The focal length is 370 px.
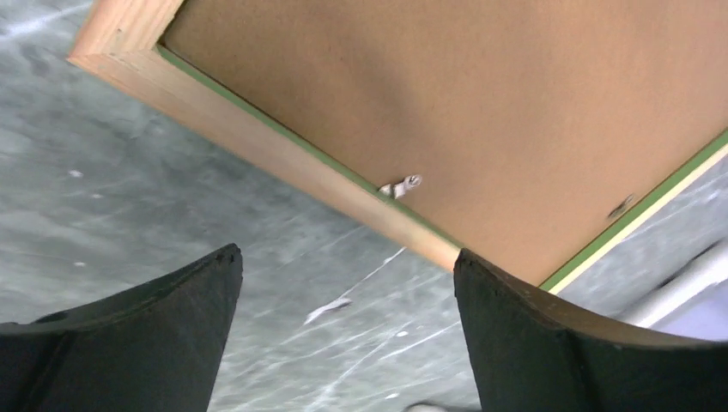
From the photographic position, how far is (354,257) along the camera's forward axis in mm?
213

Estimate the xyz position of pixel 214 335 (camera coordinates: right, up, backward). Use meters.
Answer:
(-0.048, -0.041, -0.119)

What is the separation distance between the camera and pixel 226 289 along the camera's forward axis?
5.04 inches

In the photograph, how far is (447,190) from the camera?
0.192 meters

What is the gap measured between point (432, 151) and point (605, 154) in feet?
0.426

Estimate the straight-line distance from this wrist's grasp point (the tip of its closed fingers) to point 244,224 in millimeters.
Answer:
54

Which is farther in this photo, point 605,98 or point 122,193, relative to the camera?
point 605,98

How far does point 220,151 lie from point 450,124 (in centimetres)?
9.9

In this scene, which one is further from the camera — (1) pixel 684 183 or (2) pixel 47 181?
(1) pixel 684 183

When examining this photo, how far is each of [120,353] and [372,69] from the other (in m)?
0.115

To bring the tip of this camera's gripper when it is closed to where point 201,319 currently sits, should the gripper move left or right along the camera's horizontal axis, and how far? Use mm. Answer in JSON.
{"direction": "left", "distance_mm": 42}

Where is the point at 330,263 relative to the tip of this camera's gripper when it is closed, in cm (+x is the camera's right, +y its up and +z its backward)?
(-1.2, -1.4, -6.0)

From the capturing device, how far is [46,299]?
0.157 meters

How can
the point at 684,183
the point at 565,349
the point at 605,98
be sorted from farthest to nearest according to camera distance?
the point at 684,183
the point at 605,98
the point at 565,349

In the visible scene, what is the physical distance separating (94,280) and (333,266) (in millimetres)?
113

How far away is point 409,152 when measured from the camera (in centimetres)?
16.7

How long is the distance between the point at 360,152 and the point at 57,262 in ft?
0.429

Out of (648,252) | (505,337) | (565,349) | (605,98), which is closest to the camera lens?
(565,349)

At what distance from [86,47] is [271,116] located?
5.6 cm

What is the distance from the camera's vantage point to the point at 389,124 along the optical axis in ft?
0.505

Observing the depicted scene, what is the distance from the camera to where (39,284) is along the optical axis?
151 millimetres

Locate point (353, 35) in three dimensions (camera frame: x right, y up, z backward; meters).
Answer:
(-0.003, 0.059, -0.127)

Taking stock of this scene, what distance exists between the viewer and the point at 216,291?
12.0 cm

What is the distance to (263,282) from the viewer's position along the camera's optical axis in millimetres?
199

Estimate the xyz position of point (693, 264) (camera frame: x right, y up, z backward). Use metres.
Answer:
(0.403, -0.069, -0.447)

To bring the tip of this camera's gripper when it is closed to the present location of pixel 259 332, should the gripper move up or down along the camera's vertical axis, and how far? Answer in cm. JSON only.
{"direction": "down", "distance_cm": 5.8}

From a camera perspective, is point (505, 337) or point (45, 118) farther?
point (45, 118)
